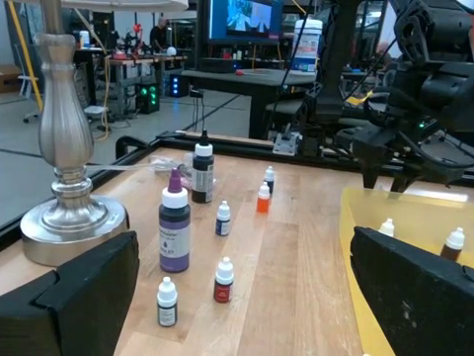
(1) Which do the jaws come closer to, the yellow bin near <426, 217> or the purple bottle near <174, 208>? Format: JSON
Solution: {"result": "purple bottle"}
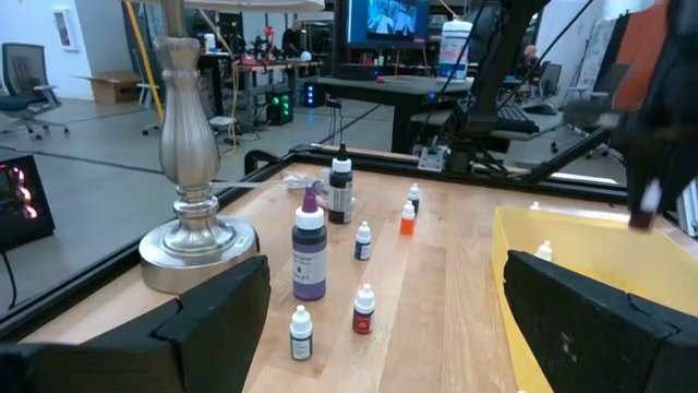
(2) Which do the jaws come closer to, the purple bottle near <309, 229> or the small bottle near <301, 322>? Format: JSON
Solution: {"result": "small bottle"}
